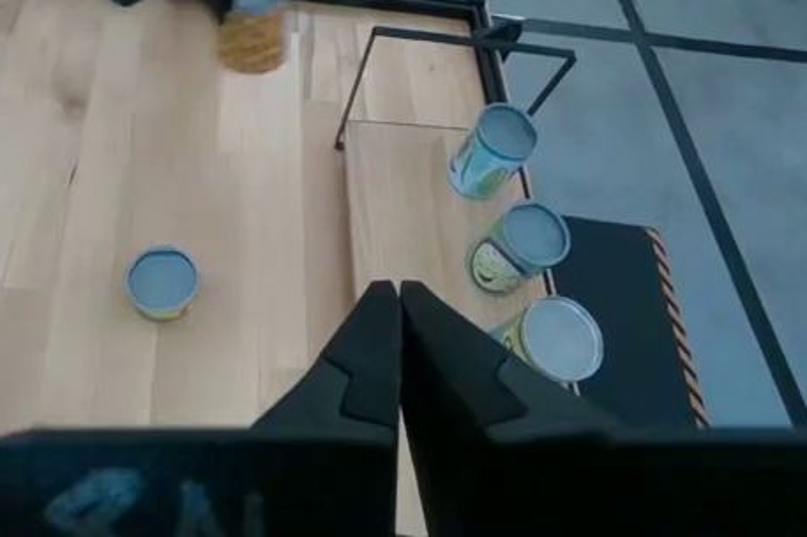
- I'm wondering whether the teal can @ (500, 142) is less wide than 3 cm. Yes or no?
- no
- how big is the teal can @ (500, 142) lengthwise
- around 10.4 cm
